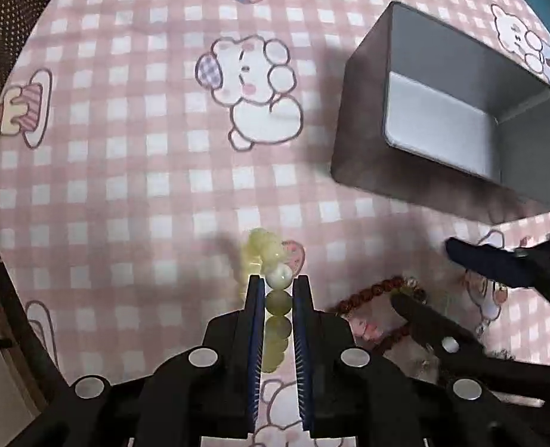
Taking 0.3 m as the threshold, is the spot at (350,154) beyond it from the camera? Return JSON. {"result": false}
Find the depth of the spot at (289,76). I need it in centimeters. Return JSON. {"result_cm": 22.1}
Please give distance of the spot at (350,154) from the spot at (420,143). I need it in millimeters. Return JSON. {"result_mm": 76}
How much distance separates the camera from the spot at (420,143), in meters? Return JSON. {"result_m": 0.233}
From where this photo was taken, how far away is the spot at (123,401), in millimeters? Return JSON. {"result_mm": 71}
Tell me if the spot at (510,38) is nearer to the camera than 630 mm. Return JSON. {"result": true}
